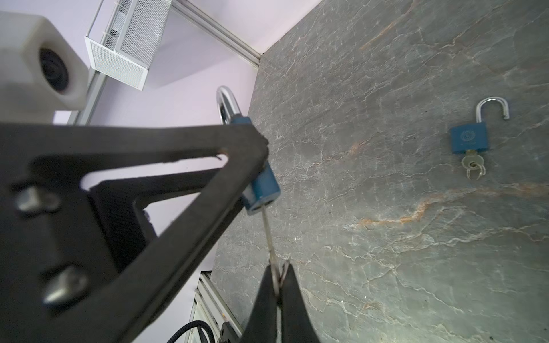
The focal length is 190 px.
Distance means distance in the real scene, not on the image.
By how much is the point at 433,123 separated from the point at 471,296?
157 millimetres

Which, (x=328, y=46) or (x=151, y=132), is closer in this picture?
(x=151, y=132)

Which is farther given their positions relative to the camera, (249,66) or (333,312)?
(249,66)

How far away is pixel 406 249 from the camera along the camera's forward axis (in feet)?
0.679

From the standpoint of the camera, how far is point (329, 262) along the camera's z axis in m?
0.274

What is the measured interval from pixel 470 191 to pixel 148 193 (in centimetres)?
25.9

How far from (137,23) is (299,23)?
382mm

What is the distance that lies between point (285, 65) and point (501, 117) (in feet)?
1.481

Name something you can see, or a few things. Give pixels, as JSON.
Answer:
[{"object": "key", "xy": [269, 234]}]

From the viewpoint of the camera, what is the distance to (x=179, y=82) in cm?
58.6

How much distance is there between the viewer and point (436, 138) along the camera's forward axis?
211 mm

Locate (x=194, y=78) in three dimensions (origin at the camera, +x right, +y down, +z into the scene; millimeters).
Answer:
(-266, -257, 609)

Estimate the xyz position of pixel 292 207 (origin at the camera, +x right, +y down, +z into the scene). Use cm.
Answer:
(2.8, 7.4, 36.1)

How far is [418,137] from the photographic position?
22.5cm

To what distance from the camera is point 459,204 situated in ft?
0.599

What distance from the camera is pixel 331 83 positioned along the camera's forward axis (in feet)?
1.192

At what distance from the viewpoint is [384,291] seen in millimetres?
213

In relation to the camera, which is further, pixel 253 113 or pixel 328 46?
pixel 253 113
